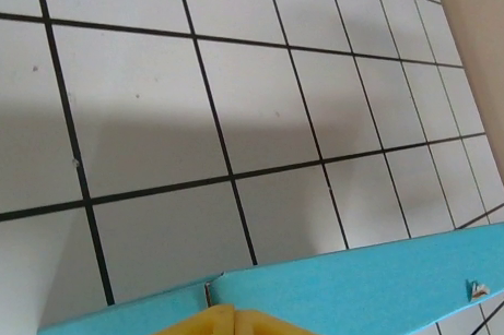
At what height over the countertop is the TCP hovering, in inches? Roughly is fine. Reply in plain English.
The tips are 5in up.
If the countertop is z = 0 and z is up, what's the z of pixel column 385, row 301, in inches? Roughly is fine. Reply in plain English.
It's 5in up.
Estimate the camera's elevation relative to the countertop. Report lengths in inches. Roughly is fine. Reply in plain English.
It's 8in up.
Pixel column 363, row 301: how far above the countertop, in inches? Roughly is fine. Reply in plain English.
Its height is 5in.
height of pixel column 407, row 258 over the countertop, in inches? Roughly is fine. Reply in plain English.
Its height is 5in.
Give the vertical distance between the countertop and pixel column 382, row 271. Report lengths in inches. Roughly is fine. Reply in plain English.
It's 5in up.
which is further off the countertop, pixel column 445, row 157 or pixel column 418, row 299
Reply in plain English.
It's pixel column 418, row 299.
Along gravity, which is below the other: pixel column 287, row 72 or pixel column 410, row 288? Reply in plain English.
It's pixel column 287, row 72.
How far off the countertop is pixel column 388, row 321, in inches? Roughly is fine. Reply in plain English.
Its height is 5in.
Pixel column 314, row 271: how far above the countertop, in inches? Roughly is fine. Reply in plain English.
Its height is 4in.
